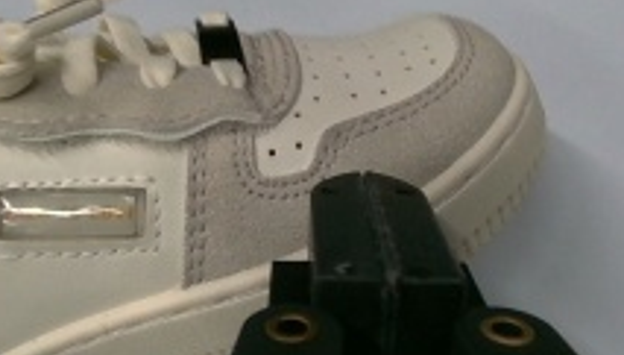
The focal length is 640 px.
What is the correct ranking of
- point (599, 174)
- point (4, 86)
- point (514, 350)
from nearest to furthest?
point (514, 350), point (4, 86), point (599, 174)

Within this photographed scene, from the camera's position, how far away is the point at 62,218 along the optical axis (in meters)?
0.120

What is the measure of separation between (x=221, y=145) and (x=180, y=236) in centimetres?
1.9

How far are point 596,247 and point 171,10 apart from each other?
0.154 metres

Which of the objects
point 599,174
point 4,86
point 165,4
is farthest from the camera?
point 165,4

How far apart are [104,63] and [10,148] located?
0.024 meters

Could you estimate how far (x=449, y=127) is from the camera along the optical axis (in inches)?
4.50

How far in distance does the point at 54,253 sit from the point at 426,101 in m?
0.077

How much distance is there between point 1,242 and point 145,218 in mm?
27

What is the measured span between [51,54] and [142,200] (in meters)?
0.032

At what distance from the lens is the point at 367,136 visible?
0.357 feet

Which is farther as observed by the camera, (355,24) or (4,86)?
(355,24)

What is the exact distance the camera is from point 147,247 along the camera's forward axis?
12.2 centimetres

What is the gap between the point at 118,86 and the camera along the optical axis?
129 millimetres

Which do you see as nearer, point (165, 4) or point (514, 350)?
point (514, 350)

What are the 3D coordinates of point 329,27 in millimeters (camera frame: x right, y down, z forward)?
(6, -48, 204)

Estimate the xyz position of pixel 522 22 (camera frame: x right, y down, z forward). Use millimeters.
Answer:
(64, -47, 193)

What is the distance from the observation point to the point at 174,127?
0.123 metres

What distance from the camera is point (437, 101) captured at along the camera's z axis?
123mm

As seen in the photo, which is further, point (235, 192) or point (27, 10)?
point (27, 10)

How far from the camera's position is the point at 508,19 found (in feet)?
0.639

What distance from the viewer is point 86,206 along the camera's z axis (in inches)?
4.72

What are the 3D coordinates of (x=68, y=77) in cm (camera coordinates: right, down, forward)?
(-4.6, -1.9, 12.0)
